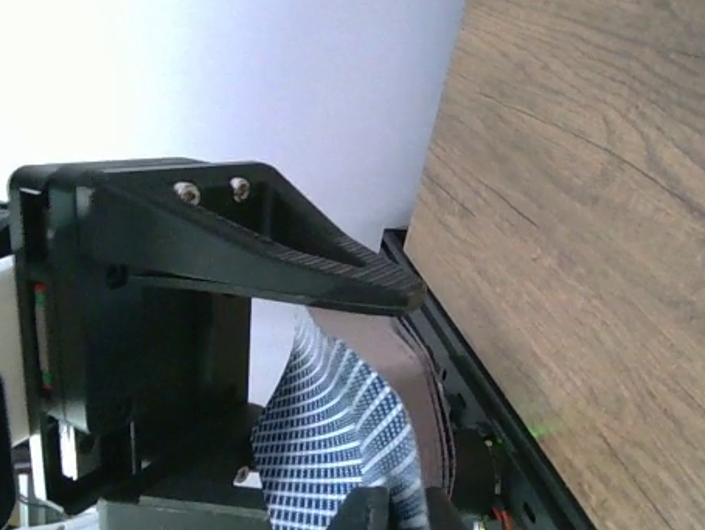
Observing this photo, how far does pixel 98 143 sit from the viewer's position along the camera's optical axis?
553 millimetres

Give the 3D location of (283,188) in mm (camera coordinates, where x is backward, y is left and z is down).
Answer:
(-181, 20, -22)

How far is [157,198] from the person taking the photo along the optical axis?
0.144 metres

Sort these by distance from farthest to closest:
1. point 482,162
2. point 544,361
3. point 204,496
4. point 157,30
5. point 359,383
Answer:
point 157,30 → point 482,162 → point 544,361 → point 204,496 → point 359,383

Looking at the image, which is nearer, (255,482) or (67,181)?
(67,181)

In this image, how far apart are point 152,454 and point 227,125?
0.440 m

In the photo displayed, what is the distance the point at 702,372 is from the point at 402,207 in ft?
1.393

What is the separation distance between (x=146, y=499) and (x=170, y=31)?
1.489ft

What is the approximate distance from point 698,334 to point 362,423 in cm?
22.7

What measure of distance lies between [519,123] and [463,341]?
0.593 ft

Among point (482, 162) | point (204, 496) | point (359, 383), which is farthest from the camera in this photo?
point (482, 162)

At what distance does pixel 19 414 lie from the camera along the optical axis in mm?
168

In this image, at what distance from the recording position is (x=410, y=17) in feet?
1.859

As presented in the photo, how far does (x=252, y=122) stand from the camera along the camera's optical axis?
1.897 ft

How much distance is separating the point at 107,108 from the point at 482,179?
0.326 m

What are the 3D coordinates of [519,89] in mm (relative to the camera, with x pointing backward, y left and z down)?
(-426, -117, -123)

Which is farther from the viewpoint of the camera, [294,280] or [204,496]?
[204,496]

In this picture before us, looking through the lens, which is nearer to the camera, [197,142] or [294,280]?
[294,280]

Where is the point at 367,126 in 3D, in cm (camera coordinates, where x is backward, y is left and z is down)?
(-60.9, -1.5, -13.6)

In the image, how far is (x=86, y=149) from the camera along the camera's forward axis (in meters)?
0.553

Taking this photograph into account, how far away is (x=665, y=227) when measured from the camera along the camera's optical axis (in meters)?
0.295

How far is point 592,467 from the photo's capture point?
0.337m

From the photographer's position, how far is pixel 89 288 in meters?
0.151
